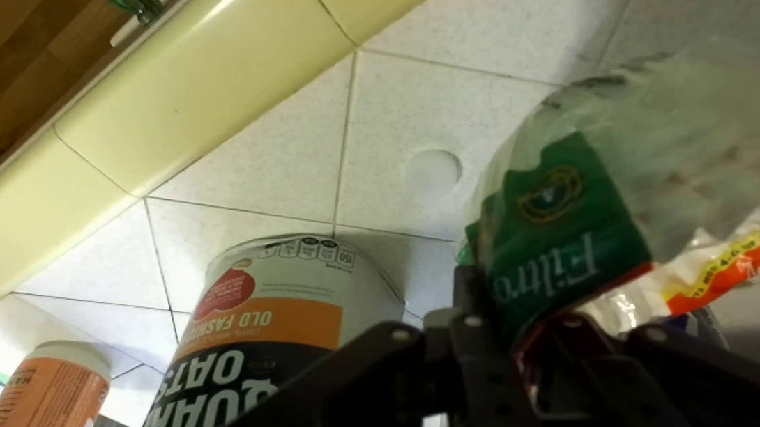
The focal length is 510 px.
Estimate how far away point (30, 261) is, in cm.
32.3
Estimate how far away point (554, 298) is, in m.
0.12
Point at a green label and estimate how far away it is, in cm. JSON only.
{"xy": [558, 245], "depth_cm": 11.9}
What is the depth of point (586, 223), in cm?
11.5
